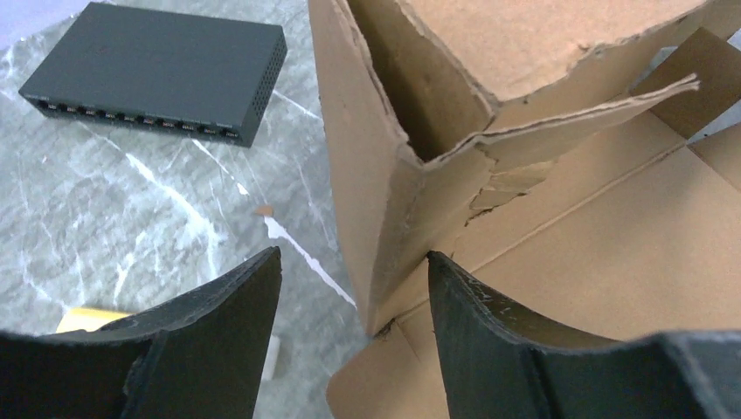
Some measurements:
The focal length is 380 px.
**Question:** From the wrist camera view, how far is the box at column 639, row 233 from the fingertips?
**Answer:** The gap from the gripper tips to the box at column 639, row 233 is around 0.20 m.

